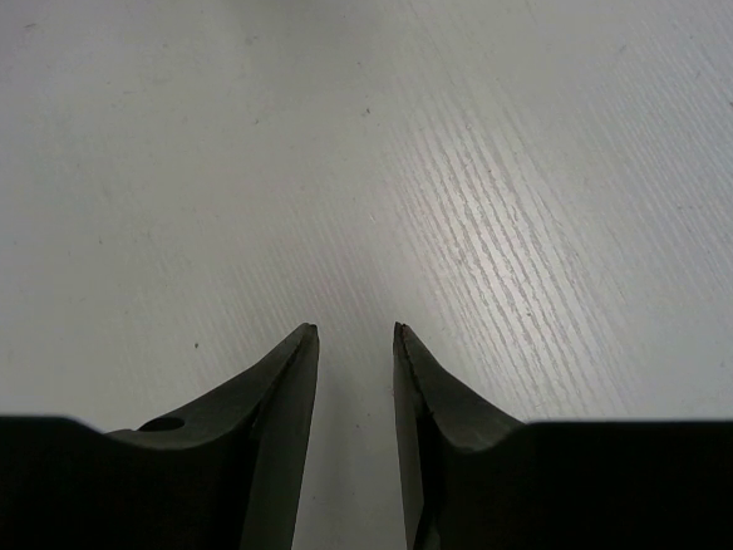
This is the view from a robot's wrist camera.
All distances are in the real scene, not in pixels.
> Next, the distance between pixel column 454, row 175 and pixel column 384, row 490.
Around 14.2 cm.
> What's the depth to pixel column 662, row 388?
Around 19.9 cm.
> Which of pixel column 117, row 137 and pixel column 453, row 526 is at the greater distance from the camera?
Pixel column 117, row 137.
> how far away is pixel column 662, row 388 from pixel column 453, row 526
About 18.0 cm apart.
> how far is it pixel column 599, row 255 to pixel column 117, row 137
23.6 cm or so.
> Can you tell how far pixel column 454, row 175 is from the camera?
The depth is 22.1 cm.
